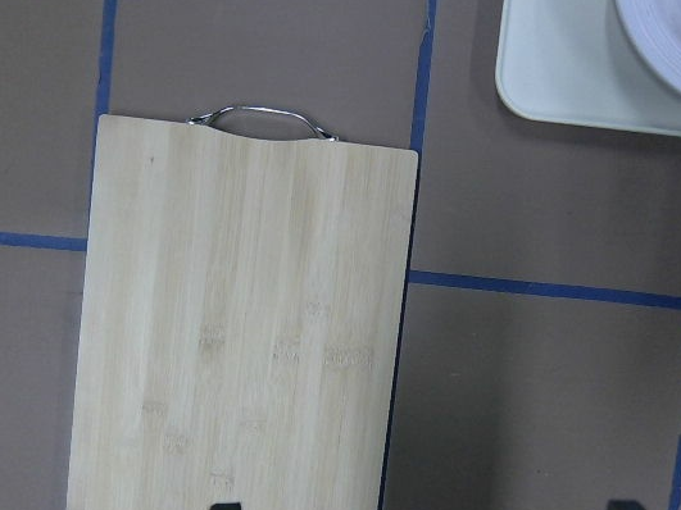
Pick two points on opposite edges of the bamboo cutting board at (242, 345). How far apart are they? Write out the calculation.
Actual size: about 24.1 cm
Opposite edges: (81, 328), (392, 362)
Size in pixels = sqrt((392 - 81)^2 + (362 - 328)^2) = 313 px
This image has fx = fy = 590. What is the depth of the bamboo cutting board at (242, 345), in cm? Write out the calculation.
Depth = focal length * actual size / size in pixels = 590 * 24.1 / 313 = 45.4 cm
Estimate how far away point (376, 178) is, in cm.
44.9
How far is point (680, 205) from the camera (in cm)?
46.5
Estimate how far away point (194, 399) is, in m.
0.461
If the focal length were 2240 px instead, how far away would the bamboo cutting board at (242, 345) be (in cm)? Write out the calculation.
Depth = focal length * actual size / size in pixels = 2240 * 24.1 / 313 = 172.5 cm
